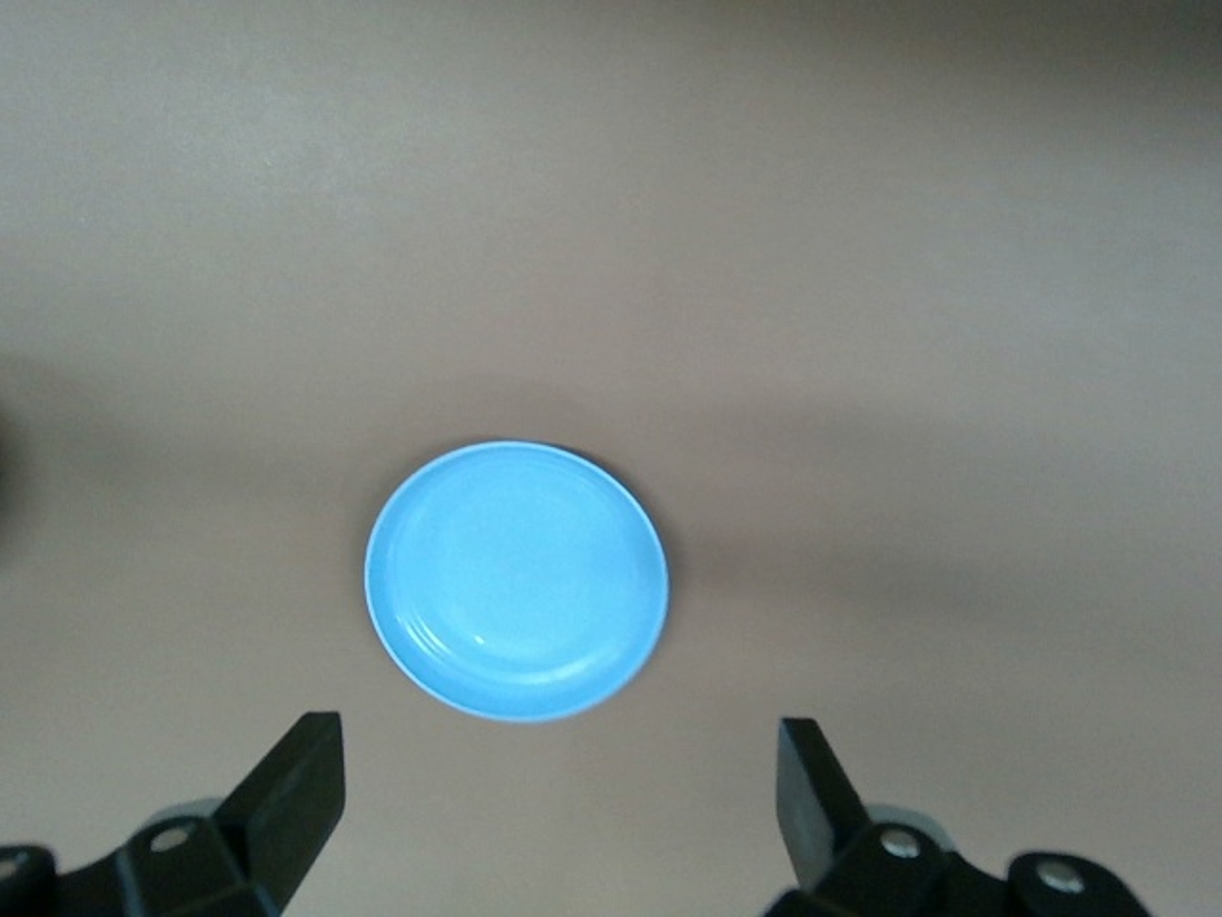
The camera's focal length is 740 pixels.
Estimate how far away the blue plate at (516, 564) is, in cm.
48.5
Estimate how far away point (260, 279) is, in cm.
45.9
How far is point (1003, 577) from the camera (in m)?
0.51
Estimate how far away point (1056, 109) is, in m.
0.43
